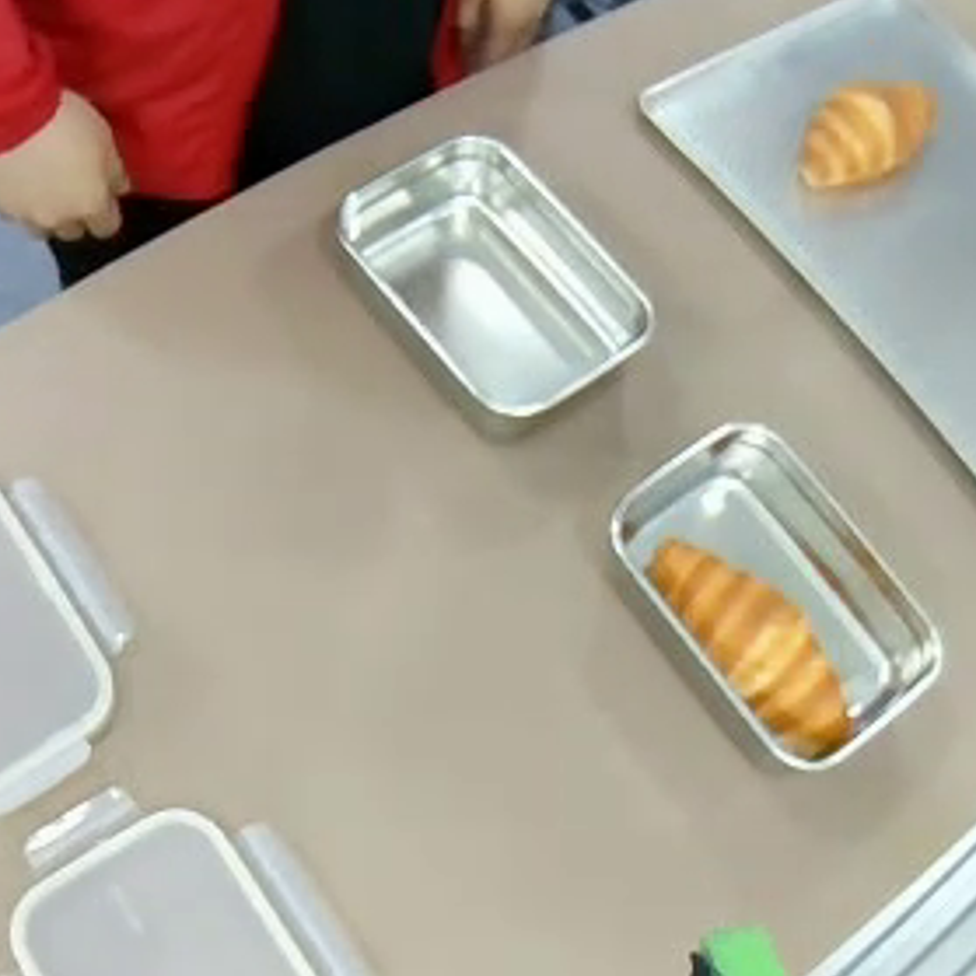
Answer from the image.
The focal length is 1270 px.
> Considering only width, is the container @ column 494, row 288 too wide to pass between fingers opened to 300 millimeters? (yes/no)
no
> Direction check: does moving the container @ column 494, row 288 to the croissant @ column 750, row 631 mean going left or right in the image?
right
> To get to the croissant, does the container @ column 494, row 288 need to travel up or down in the frame?
down
